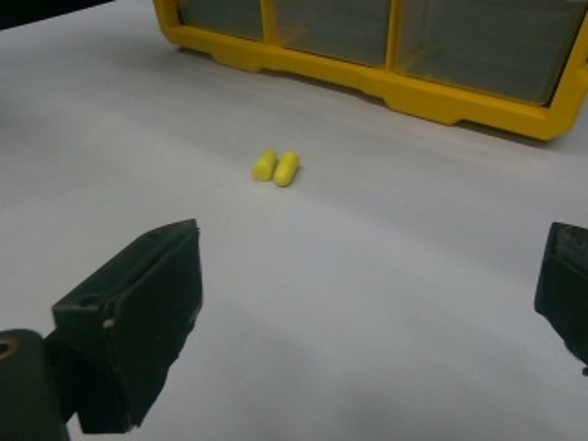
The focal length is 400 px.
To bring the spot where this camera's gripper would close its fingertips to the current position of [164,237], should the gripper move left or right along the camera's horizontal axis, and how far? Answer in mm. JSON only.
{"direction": "left", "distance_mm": 45}

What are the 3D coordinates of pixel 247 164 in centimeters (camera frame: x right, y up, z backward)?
(-3.1, 3.8, -27.2)

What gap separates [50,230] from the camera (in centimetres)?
23.6

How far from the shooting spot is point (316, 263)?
0.202 metres

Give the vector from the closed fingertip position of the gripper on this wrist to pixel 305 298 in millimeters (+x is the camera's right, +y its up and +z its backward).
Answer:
(-13, -30, -76)

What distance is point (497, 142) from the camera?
274mm

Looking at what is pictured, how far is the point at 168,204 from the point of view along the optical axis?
24.5cm

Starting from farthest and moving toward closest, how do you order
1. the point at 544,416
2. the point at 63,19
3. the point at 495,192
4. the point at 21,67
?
the point at 63,19 > the point at 21,67 > the point at 495,192 > the point at 544,416

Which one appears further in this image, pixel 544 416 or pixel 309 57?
pixel 309 57

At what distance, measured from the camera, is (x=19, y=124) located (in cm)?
33.4

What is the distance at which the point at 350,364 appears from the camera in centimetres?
16.1

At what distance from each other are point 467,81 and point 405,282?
172 millimetres

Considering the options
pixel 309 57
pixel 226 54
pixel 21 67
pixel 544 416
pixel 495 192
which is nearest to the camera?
pixel 544 416

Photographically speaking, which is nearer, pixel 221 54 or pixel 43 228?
pixel 43 228

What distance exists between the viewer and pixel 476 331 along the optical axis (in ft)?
0.547

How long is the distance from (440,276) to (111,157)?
233 millimetres

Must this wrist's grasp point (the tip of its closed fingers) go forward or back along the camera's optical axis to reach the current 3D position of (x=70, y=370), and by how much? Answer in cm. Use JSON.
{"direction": "back", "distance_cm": 4.5}

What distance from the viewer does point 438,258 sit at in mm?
199

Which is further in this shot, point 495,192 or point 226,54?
point 226,54

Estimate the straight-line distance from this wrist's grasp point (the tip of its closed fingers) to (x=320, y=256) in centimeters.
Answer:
9.5

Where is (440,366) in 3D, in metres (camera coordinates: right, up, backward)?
(0.059, -0.059, -0.157)

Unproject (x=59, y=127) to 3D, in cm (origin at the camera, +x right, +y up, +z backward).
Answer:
(-18.1, 7.2, -32.5)

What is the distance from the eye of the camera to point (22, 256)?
221 millimetres

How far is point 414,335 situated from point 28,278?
18.9 cm

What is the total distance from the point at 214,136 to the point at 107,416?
0.831 feet

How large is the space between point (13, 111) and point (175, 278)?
35.5 centimetres

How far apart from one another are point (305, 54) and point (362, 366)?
0.277m
